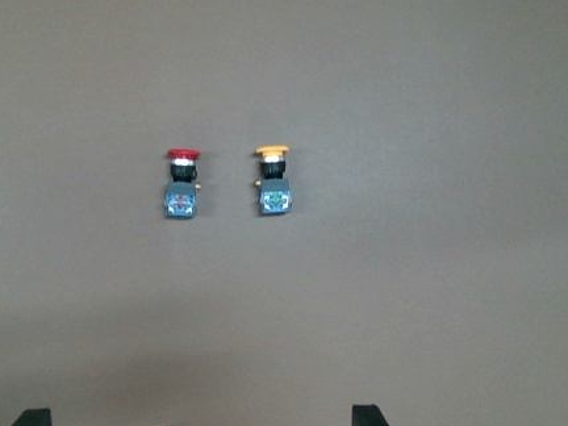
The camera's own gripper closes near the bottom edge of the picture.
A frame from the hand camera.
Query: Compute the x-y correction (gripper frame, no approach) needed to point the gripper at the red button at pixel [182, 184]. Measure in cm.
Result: 4.7 left and 6.3 up
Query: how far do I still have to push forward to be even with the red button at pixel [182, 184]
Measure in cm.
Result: 42.9
